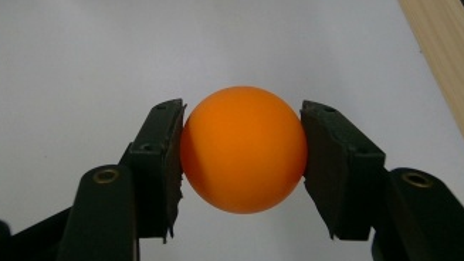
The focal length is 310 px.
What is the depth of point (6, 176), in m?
0.248
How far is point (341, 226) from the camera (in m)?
0.075
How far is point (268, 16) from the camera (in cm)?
30.7
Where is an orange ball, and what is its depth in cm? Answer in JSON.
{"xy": [243, 146], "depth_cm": 8.4}
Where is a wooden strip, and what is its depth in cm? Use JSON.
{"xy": [460, 63], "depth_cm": 34.5}
